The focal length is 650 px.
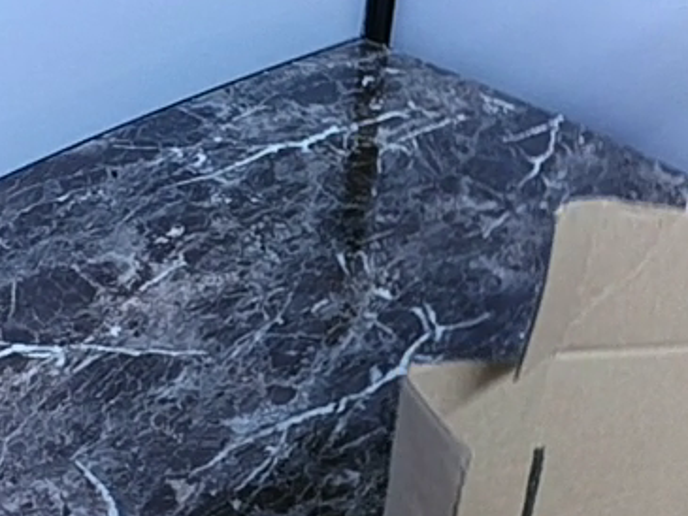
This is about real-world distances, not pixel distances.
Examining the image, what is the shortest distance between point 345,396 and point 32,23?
1.363 ft

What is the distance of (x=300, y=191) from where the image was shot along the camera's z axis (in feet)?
1.768

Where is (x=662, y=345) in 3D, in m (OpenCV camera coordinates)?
(0.109, 0.031, 0.202)

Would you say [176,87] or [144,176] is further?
[176,87]

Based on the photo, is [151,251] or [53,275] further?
[151,251]

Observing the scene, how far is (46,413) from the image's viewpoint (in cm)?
34.2

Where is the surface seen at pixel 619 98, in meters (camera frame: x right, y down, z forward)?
(0.337, -0.193, 0.728)

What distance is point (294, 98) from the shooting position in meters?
0.673

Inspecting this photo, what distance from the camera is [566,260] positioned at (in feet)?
0.580

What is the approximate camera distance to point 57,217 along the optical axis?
482mm

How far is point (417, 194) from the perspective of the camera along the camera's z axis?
0.552 meters

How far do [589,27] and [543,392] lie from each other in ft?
2.170

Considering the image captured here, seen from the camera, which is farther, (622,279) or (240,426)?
(240,426)

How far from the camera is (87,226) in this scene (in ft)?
1.561

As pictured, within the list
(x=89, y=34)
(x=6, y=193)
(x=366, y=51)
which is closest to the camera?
(x=6, y=193)

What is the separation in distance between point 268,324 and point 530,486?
25.5 centimetres

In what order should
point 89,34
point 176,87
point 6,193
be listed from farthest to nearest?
point 176,87 > point 89,34 > point 6,193

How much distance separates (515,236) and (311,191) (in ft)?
0.569

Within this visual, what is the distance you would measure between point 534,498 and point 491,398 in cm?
4.4

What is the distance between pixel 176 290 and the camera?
43.2 centimetres

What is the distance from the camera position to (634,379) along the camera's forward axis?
19.9 cm

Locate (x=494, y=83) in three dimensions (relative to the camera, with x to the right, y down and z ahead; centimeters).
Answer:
(20.3, -23.4, 83.3)

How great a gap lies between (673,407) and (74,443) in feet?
0.978
